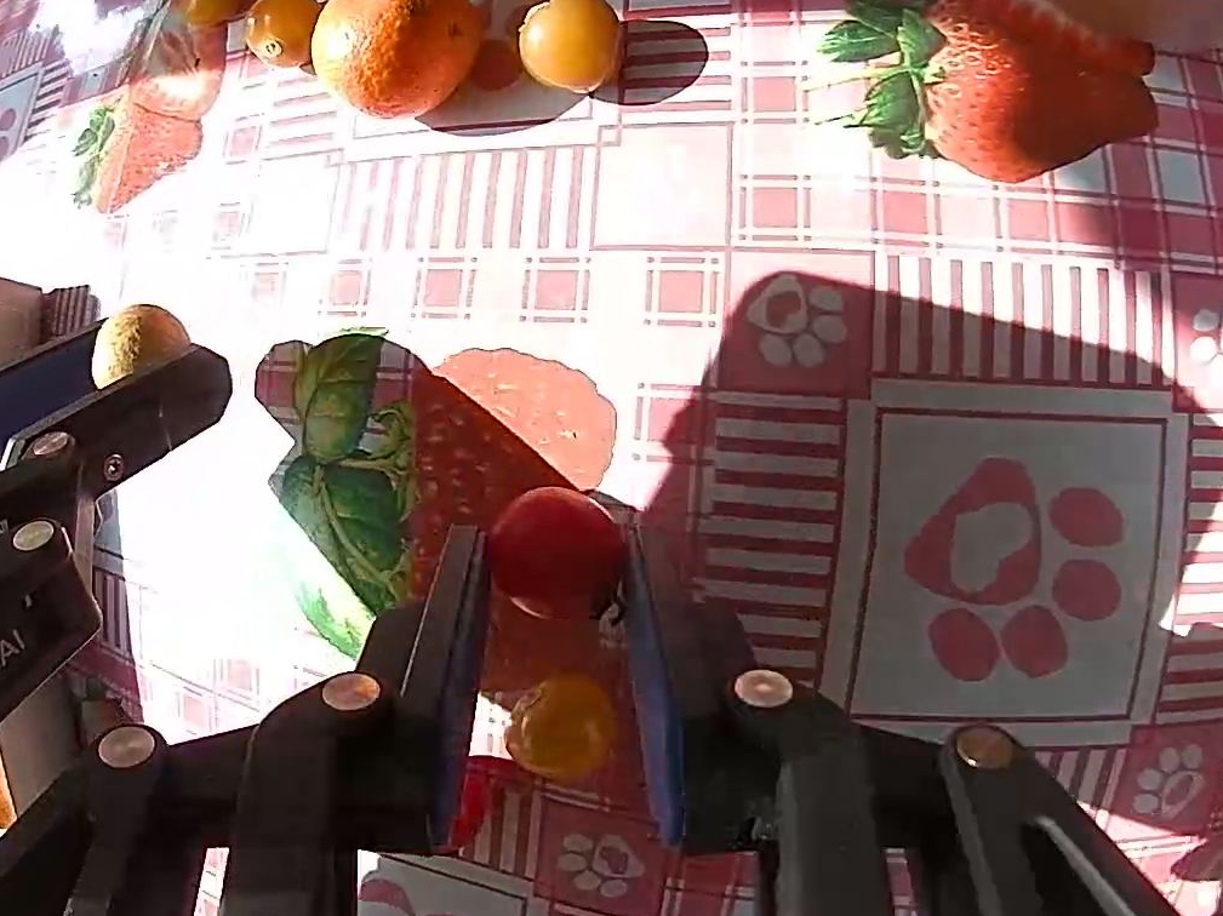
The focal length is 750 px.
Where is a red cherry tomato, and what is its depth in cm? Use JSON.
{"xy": [553, 543], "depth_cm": 11.6}
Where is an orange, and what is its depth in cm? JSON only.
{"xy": [398, 40], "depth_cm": 14.5}
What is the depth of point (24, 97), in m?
0.255
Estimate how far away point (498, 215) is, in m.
0.167
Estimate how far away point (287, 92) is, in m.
0.195
